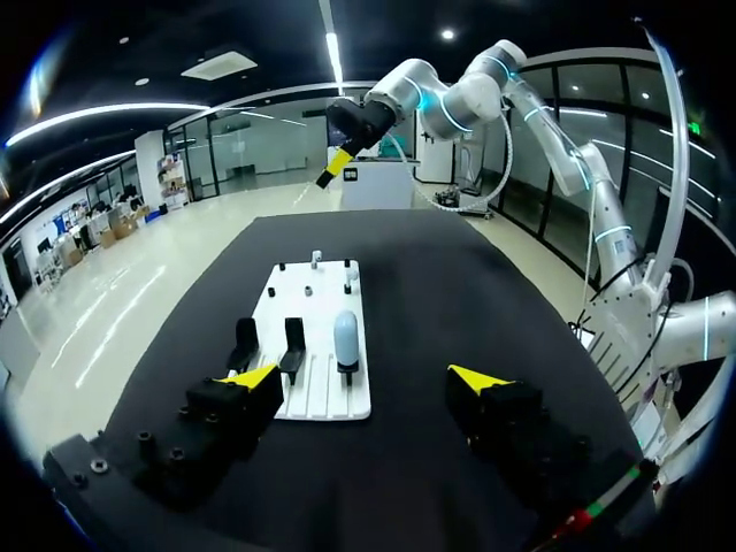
the plate @ column 334, row 397 ↔ the earbud case @ column 346, row 336 distance: 0.07 m.
the point at column 408, row 200 ↔ the point at column 384, row 192 distance: 0.28 m.
the point at column 391, row 235 ↔ the point at column 298, row 201 distance: 3.15 m.
the point at column 169, row 211 ↔ the point at column 524, row 132 distance: 6.96 m.
the earbud case @ column 346, row 336 depth value: 0.22 m.
nearer of the point at column 391, row 235 and the plate @ column 334, row 397: The plate @ column 334, row 397.
camera range to the point at column 280, row 86: 3.41 m.
